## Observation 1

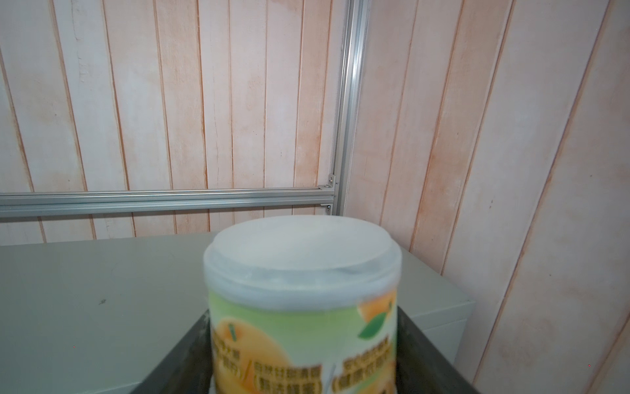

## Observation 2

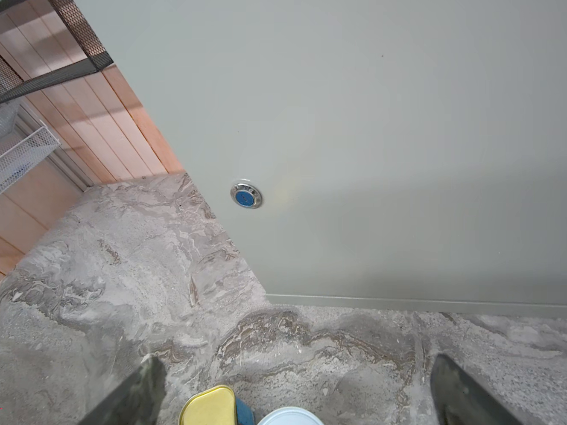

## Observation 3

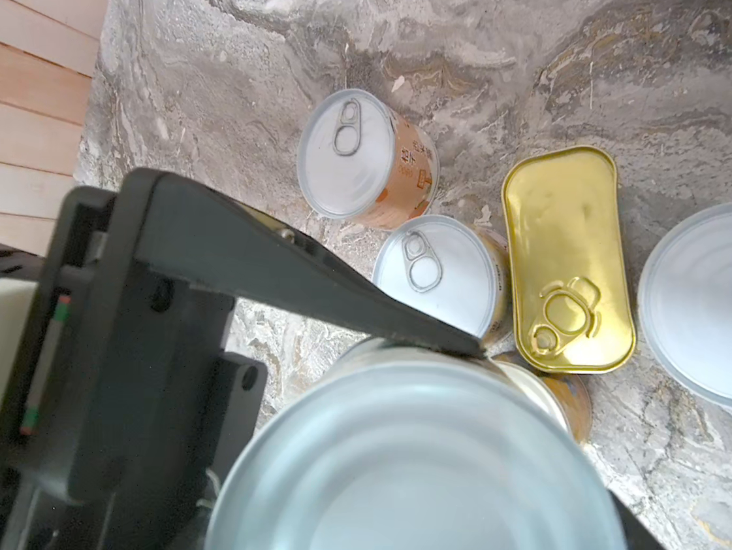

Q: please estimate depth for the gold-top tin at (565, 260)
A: 20.4 cm.
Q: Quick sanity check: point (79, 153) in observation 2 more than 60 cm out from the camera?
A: Yes.
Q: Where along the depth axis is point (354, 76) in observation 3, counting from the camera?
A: 34.6 cm.
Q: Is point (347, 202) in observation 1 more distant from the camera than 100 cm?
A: No.
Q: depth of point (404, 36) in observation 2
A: 13.1 cm.
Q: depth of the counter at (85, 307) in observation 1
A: 19.6 cm.
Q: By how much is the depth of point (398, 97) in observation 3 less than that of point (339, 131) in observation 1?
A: 14.5 cm.
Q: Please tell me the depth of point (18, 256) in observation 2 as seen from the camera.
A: 71.5 cm.
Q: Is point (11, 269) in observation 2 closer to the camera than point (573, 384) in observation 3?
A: No.
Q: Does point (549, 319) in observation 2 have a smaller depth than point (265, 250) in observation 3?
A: No.
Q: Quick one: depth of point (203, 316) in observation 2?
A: 39.0 cm.
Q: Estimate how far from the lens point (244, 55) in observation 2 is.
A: 15.5 cm.
